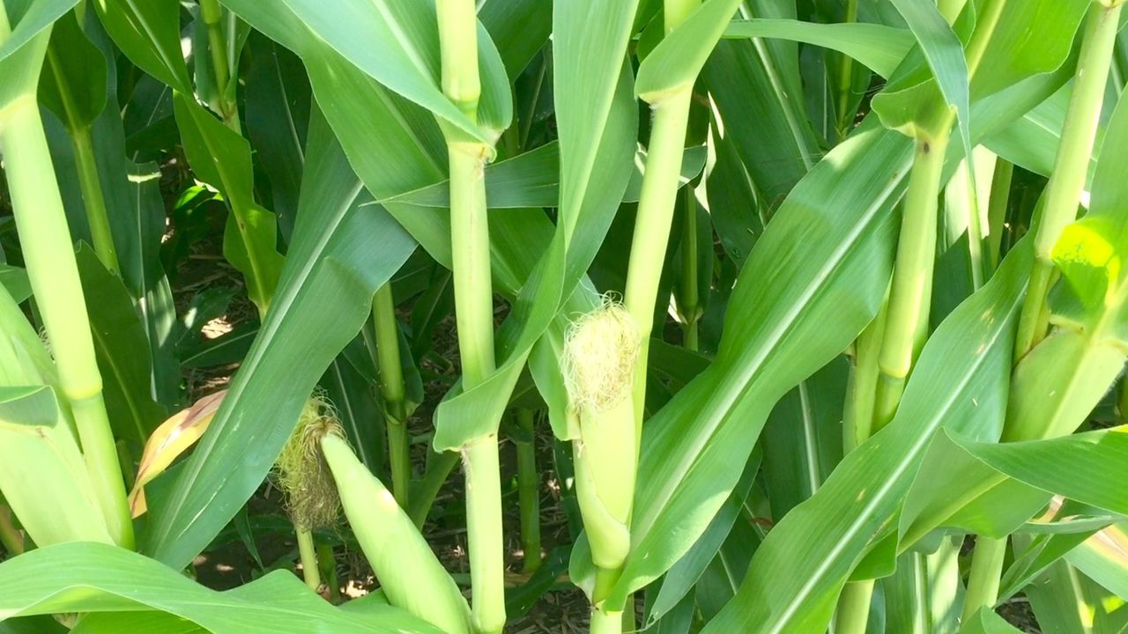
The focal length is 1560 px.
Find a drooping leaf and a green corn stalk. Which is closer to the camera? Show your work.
Drooping leaf: pixel (285, 353), depth ~ 140.3 cm
Green corn stalk: pixel (81, 136), depth ~ 173.9 cm
Compare the depths: 140.3 < 173.9
Closer to the camera: drooping leaf
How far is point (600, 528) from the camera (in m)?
1.31
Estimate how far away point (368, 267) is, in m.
1.41
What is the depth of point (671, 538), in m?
1.32
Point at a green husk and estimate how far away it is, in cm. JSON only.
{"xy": [604, 426], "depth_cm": 126.4}
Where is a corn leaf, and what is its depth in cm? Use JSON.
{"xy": [769, 343], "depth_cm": 140.4}
